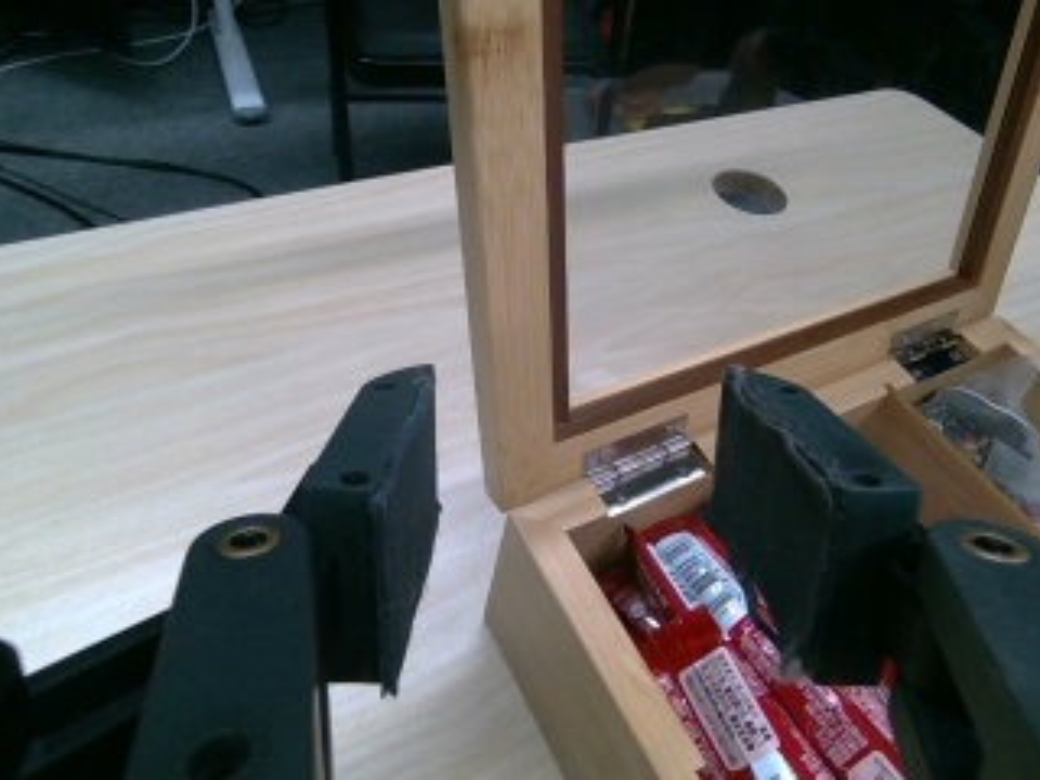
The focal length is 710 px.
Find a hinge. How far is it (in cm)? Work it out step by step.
Position in the image: (651, 463)
Endpoints: (633, 437), (659, 496)
Size in the image = √((659 - 633)² + (496 - 437)²) = 64 px
Real size ≈ 1.9 cm
Distance from the camera = focal length × real size / size in the image = 710 × 1.9 / 64 = 21.1 cm
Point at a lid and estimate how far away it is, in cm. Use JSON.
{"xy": [853, 157], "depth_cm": 22.0}
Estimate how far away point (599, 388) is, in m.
0.20
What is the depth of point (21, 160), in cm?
134.8
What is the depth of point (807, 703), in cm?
18.0
